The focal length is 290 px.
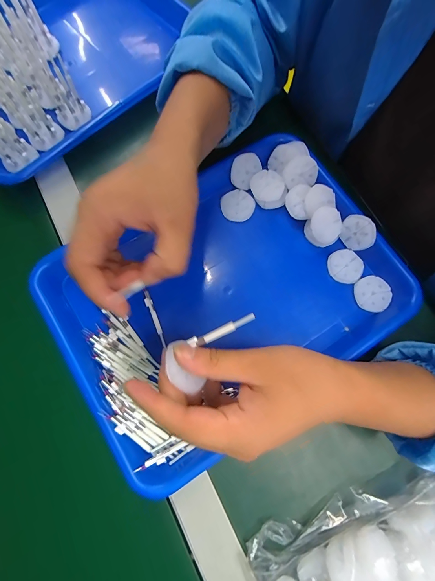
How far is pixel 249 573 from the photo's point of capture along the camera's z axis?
0.784 ft

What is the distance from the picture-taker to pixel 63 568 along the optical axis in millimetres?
559

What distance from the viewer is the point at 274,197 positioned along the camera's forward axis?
0.320 metres

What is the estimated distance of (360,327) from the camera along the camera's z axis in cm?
29.8

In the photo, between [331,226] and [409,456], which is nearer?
[409,456]

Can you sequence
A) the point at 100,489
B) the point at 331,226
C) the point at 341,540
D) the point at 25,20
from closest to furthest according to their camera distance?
the point at 341,540
the point at 331,226
the point at 25,20
the point at 100,489

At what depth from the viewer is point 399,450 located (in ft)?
0.811

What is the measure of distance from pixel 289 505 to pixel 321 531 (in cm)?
3.1

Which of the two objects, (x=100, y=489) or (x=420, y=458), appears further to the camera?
(x=100, y=489)

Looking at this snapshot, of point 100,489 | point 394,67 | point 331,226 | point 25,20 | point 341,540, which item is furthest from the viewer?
point 100,489

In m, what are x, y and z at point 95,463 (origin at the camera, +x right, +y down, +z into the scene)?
(-0.310, 0.439, 0.726)

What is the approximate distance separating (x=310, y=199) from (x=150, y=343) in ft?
0.744

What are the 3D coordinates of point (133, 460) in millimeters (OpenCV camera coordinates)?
(-74, 149, 252)

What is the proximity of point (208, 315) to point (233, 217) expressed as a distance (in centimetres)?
11.5

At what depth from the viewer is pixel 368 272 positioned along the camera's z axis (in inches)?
12.19

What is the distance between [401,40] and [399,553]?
0.382m

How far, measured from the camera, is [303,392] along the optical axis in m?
0.193

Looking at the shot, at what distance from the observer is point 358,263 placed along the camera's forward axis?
0.312 m

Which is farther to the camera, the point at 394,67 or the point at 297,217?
the point at 297,217

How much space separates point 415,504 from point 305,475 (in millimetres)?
91

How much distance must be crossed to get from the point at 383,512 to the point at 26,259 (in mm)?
757

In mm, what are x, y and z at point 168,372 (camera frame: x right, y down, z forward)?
(-35, 58, 201)

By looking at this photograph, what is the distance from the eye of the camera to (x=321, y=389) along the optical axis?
0.647ft
